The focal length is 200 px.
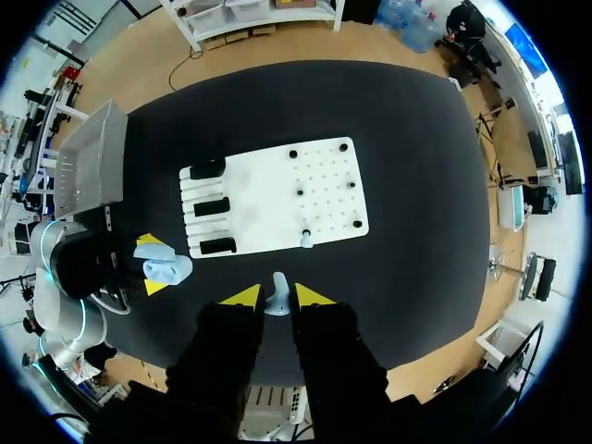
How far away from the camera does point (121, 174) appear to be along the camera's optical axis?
31.6 cm

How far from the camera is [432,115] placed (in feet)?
0.897

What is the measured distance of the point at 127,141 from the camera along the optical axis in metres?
0.318

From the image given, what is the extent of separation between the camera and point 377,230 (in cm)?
29.0

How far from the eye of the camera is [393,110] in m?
0.280

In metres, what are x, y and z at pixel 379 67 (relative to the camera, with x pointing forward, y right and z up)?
(0.278, 0.194, 0.305)

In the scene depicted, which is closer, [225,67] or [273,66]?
[273,66]

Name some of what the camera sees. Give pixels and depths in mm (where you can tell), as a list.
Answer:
- small pale earbud (278, 301): 94 mm
- grey box (88, 161)

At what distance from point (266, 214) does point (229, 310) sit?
0.747 ft

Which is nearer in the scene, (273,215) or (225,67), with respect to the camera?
(273,215)

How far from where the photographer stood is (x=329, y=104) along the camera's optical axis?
11.38 inches

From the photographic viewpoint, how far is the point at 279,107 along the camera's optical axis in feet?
0.970

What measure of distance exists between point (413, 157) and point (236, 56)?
1.441 metres

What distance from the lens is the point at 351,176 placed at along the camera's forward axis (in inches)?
11.24

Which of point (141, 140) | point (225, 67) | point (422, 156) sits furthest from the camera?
point (225, 67)

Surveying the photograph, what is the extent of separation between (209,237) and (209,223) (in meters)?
0.023

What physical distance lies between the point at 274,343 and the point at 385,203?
317 millimetres

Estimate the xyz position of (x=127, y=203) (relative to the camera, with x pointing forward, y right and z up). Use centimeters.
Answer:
(32.1, -33.9, 2.6)
